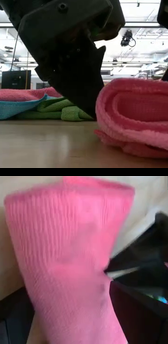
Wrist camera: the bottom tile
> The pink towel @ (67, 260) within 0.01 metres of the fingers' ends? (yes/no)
no
